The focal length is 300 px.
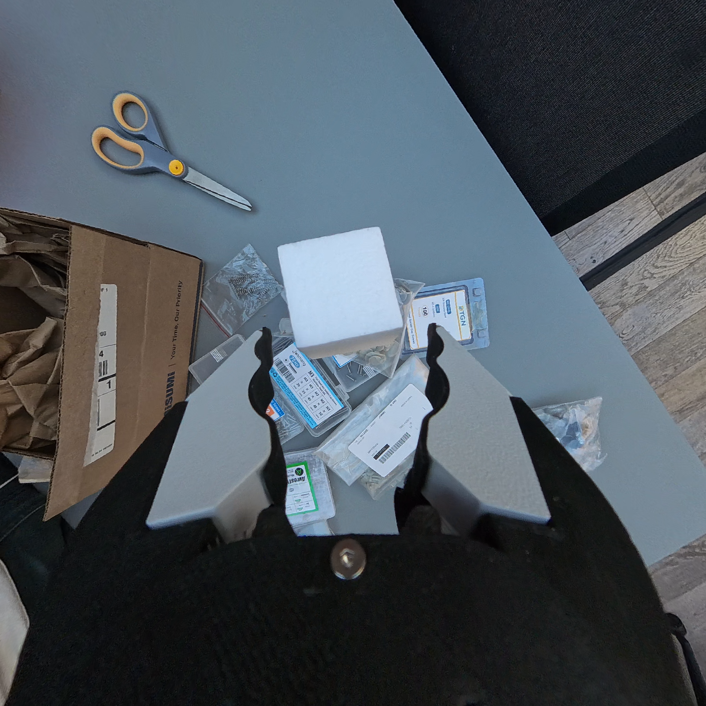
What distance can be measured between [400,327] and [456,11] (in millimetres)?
513

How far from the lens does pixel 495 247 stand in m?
0.360

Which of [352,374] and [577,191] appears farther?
[577,191]

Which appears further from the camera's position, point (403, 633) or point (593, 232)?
point (593, 232)

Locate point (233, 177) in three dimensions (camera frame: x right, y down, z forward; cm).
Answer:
(-14.4, -21.2, 35.8)

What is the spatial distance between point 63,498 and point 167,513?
0.275 meters

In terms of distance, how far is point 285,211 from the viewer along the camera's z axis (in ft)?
1.187

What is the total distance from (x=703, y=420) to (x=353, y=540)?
5.733ft

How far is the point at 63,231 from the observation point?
0.829ft

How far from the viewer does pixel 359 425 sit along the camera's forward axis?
0.371m

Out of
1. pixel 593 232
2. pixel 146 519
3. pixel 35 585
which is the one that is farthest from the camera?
pixel 593 232

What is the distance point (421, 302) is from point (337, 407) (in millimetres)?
166

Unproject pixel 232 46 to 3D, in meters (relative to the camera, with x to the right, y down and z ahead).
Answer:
(-0.138, -0.351, 0.338)

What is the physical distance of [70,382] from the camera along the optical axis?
8.59 inches

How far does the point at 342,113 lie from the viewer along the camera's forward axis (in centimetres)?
34.5

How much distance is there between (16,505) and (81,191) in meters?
0.419

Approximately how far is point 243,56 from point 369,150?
0.583 ft

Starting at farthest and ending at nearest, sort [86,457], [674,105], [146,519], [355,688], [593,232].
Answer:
[593,232]
[674,105]
[86,457]
[146,519]
[355,688]

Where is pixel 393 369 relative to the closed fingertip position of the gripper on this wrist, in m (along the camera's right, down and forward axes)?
(0.050, 0.033, 0.202)

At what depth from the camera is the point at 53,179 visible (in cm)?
36.5

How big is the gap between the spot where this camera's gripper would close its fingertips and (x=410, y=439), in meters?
0.260

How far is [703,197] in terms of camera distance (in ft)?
3.382

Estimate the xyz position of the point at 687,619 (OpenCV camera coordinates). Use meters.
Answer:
(1.411, 1.122, 1.250)

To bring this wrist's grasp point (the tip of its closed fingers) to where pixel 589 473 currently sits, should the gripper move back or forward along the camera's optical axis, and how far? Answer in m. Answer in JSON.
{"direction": "forward", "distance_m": 0.241}

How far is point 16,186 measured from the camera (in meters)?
0.367

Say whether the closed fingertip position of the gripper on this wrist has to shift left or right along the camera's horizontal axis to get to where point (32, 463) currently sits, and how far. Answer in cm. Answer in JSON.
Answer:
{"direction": "left", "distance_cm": 32.3}

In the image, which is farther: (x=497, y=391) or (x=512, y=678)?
(x=497, y=391)
